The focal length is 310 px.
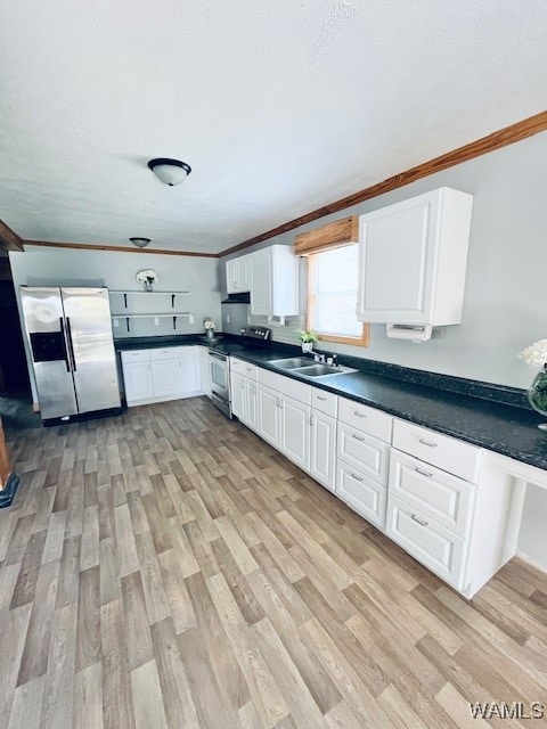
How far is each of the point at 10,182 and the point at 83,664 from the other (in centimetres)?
303

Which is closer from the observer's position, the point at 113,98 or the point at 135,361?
the point at 113,98

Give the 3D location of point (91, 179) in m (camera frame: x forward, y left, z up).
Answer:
(2.28, 1.35, 1.37)

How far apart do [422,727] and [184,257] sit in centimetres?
555

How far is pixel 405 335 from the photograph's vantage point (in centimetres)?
208

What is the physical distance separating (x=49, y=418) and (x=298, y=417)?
3320 millimetres

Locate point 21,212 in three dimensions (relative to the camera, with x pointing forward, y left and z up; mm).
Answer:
(2988, 2449, 1476)

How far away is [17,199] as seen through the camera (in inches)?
104

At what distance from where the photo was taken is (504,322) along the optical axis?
1.79 meters

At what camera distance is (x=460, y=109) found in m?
1.49

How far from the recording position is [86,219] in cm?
327

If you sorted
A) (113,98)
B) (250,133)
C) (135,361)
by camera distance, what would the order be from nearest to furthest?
1. (113,98)
2. (250,133)
3. (135,361)

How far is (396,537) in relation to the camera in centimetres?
184

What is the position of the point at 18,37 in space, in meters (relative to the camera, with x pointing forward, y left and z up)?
(1.05, 0.87, 1.12)

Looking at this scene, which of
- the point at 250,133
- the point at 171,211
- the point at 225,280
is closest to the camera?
the point at 250,133

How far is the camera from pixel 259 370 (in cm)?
323

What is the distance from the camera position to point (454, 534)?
5.01 feet

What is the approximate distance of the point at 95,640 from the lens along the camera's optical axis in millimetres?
1406

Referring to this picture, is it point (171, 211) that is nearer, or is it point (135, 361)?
point (171, 211)

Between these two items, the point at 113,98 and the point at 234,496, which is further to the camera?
the point at 234,496

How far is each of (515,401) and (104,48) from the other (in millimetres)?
2486

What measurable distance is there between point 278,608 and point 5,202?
3.74 meters

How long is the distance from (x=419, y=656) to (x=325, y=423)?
1.32 m
